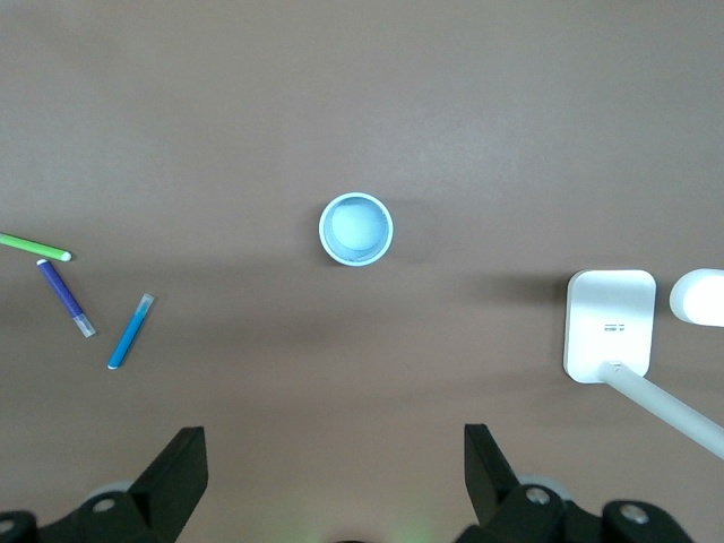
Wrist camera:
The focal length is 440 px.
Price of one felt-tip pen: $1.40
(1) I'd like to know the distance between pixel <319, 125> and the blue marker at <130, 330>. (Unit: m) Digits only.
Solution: 0.414
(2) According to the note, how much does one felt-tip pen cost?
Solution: $1.40
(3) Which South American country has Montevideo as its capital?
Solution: Uruguay
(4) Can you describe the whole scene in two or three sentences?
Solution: A plain brownish-grey surface is seen from above, with a round light blue container near the middle and green, purple-blue and blue pens or markers on the left. On the right is a white device with a rounded rectangular base and a slanting arm, beside another white rounded piece. Two black gripper fingers reach in from the bottom.
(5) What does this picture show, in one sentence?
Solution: It shows a brownish-grey tabletop seen from above, with a light blue round container, three pens or markers, a white lamp-like object and black gripper fingers at the bottom edge.
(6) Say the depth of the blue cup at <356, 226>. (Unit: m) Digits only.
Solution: 0.620
